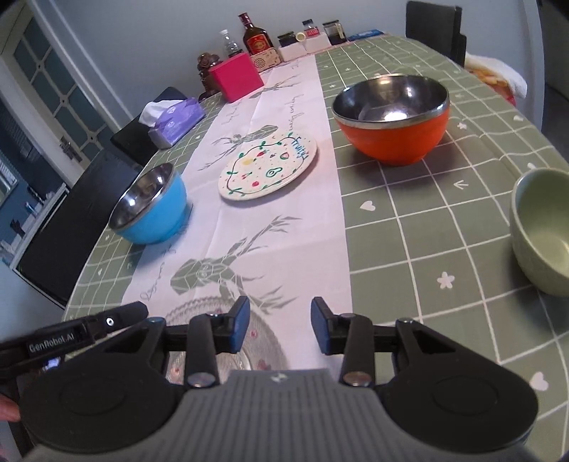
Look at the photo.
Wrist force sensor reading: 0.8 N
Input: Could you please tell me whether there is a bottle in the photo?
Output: Yes, there is.
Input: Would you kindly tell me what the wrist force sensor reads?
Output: 0.8 N
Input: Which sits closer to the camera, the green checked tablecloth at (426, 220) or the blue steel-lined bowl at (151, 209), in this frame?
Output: Weighing the green checked tablecloth at (426, 220) against the blue steel-lined bowl at (151, 209) for camera distance, the nearer is the green checked tablecloth.
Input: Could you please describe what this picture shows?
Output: A black gripper is over a dining table with a green checked cloth and a pale runner, on which there are colourful metal-lined bowls, plates, and some bottles and boxes at the far end.
